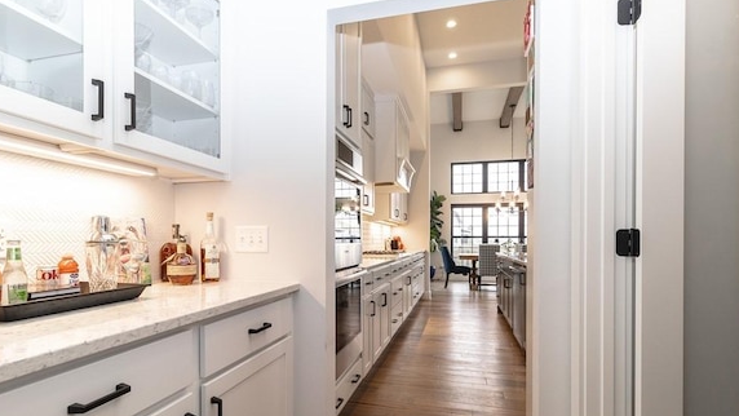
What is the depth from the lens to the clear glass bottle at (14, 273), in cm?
96.9
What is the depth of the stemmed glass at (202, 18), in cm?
162.8
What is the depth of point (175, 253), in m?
1.783
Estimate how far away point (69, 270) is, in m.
1.188
